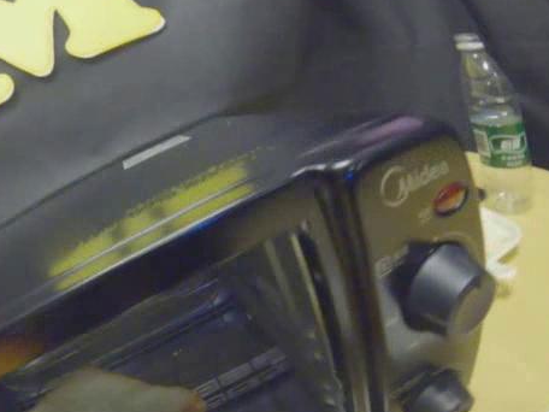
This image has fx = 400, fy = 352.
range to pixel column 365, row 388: 13.5 cm
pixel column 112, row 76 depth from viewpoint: 46.0 cm
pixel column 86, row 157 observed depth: 45.3 cm
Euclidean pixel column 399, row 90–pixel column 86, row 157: 52.7 cm
